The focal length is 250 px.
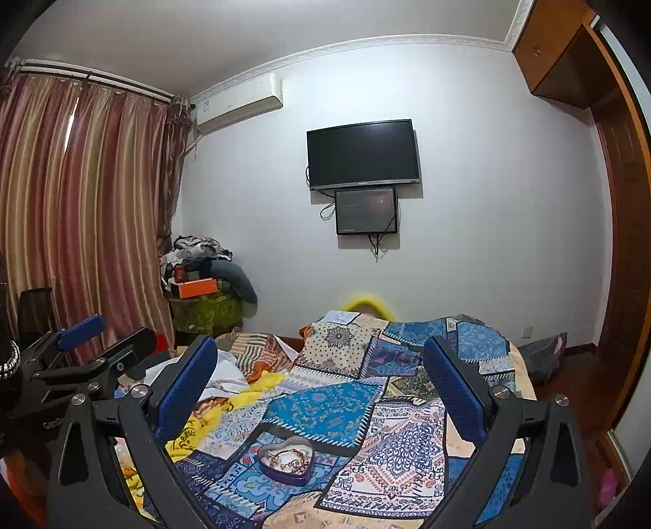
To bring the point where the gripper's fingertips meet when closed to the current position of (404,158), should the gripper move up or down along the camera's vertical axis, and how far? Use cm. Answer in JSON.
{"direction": "up", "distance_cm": 73.5}

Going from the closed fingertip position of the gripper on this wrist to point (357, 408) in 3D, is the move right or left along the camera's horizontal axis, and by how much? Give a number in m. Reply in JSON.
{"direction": "right", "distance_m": 0.088}

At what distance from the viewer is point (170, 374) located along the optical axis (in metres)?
0.09

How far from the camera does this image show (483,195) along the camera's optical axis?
1314 mm

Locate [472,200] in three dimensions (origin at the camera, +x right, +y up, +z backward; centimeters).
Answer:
(99.3, 44.6, -134.7)

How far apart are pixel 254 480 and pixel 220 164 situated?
221.5 cm

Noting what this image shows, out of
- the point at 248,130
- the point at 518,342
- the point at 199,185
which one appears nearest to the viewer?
the point at 518,342

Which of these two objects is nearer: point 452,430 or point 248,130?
point 452,430

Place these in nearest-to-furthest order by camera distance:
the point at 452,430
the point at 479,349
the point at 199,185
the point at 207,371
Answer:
the point at 207,371
the point at 452,430
the point at 479,349
the point at 199,185

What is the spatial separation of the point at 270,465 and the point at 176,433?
14.14 inches

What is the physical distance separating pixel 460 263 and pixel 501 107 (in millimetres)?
1213

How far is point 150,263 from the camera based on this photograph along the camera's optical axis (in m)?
1.66

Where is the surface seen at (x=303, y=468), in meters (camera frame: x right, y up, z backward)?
(-0.022, -0.323, -0.314)

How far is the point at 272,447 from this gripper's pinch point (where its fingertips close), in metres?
0.38

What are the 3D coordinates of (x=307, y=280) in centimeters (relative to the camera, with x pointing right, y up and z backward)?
(-6.8, -7.8, -181.9)

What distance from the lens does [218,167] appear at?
77.37 inches

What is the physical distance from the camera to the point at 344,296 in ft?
5.73

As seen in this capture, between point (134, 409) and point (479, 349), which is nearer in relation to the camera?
point (134, 409)

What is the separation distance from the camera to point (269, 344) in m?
1.23

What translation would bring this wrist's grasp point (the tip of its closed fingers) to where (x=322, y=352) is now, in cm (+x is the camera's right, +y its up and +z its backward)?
(1.8, -24.5, -69.9)

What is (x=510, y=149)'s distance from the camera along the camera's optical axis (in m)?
1.18

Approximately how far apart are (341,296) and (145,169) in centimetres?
196.8

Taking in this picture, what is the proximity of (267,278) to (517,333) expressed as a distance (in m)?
1.96

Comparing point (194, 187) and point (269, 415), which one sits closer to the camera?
point (269, 415)

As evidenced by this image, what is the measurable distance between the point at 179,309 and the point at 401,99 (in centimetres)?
220.9

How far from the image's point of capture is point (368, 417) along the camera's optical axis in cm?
45.4

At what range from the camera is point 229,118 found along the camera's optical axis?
1.82 metres
